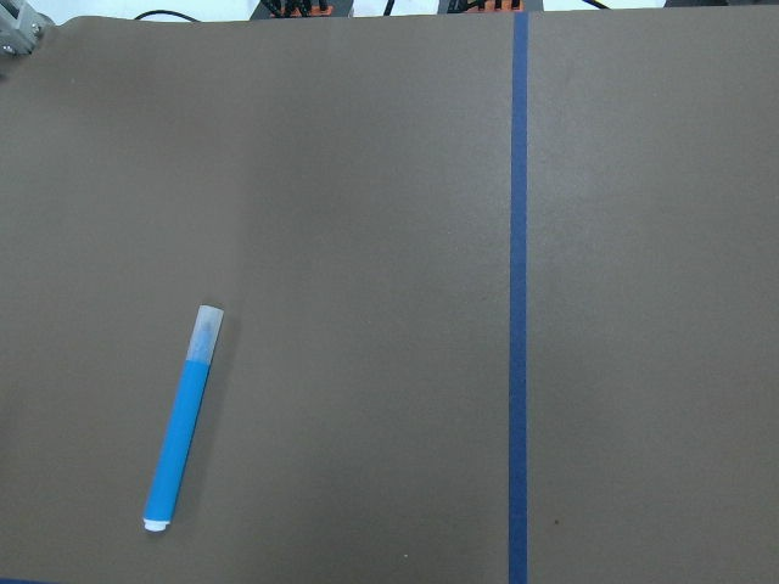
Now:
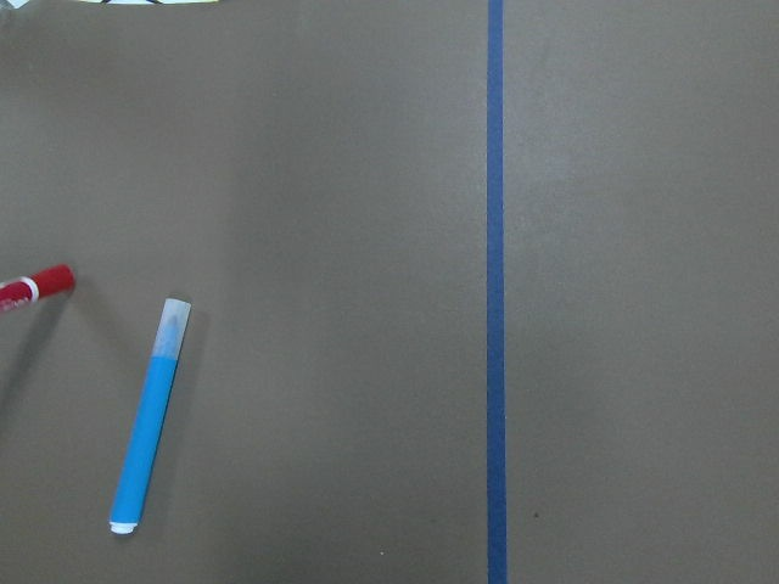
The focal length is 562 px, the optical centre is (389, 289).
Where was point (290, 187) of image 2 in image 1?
[319, 200]
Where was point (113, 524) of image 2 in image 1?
[147, 522]
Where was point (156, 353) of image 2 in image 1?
[190, 358]
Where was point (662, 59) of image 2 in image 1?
[683, 80]
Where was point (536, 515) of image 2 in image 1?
[556, 522]
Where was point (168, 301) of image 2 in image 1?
[202, 307]
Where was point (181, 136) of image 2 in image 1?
[216, 149]
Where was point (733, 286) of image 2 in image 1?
[751, 303]
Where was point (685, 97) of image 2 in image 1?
[705, 118]
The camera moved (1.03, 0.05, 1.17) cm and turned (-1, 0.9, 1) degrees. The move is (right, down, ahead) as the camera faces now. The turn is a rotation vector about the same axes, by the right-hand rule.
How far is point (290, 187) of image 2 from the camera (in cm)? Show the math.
In image 1: (319, 200)
Lens distortion: small
Corrected for the turn = (319, 200) rotated by (1, -0.9, -1) degrees = (308, 191)
Shift in x = 308 - 290 = 18 px
Pixels from centre = 308 - 389 = -81 px
Depth = (focal length * move right - pixels from centre * move ahead) / shift = (562 * 1.03 - (-81) * 1.17) / 18 = (578.86 - (-94.77)) / 18 = 673.63 / 18 = 37.4 cm
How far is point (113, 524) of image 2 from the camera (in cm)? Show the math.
In image 1: (147, 522)
Lens distortion: small
Corrected for the turn = (147, 522) rotated by (1, -0.9, -1) degrees = (142, 516)
Shift in x = 142 - 113 = 29 px
Pixels from centre = 142 - 389 = -247 px
Depth = (focal length * move right - pixels from centre * move ahead) / shift = (562 * 1.03 - (-247) * 1.17) / 29 = (578.86 - (-288.99)) / 29 = 867.85 / 29 = 29.9 cm
